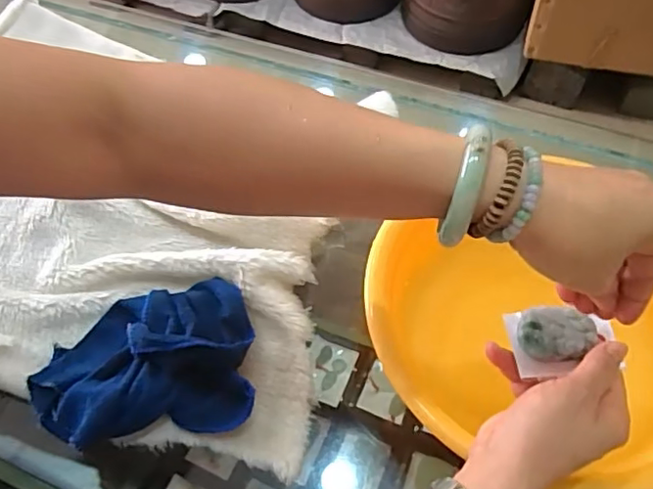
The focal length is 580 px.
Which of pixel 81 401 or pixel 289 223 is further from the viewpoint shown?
pixel 289 223

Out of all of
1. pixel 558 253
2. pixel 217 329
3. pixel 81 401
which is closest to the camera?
pixel 558 253

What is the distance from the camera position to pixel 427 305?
52.6cm

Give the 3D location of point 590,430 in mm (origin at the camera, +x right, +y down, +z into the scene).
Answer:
(157, 111, 356)

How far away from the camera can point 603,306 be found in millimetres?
364

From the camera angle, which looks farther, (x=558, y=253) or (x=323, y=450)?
(x=323, y=450)

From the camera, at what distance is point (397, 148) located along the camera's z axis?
0.943ft

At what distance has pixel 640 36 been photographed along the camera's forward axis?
63.93 inches

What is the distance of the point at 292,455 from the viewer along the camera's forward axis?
0.472 metres

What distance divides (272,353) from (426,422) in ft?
0.538

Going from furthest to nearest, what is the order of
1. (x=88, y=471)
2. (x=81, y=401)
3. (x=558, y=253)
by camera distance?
(x=88, y=471), (x=81, y=401), (x=558, y=253)

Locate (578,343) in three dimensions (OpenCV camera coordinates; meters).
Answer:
(0.168, 0.066, 0.399)

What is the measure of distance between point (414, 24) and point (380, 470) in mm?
1632

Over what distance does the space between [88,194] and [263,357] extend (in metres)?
0.250

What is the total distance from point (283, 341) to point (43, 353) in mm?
216

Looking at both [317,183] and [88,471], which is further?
[88,471]

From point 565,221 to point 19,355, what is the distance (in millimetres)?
459

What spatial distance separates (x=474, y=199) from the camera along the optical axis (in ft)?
0.939

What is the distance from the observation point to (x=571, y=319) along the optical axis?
1.330 feet

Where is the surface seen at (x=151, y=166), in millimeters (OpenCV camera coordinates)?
(-94, -42, 307)

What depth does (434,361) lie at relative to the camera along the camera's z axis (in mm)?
514

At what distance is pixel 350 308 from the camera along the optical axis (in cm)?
71.8

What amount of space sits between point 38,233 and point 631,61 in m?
1.661
